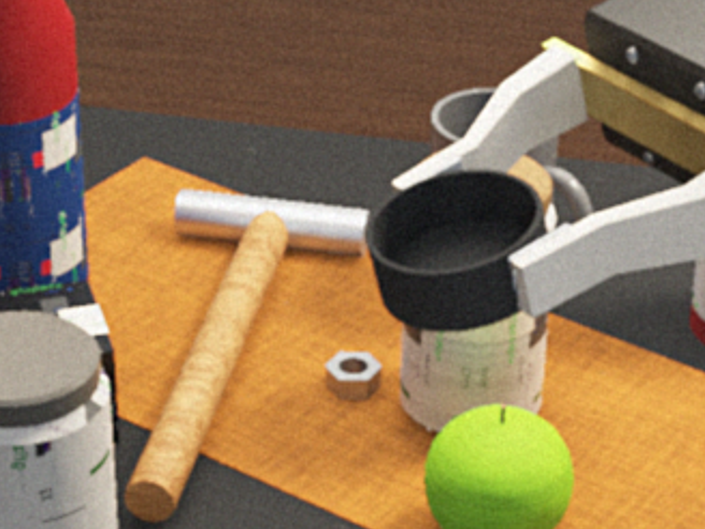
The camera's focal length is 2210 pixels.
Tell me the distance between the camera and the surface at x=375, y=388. 117 centimetres
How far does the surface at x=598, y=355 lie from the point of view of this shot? 121 centimetres
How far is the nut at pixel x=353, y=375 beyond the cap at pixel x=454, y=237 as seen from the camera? 47 centimetres
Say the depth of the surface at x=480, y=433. 103 centimetres
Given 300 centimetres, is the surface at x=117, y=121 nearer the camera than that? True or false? true
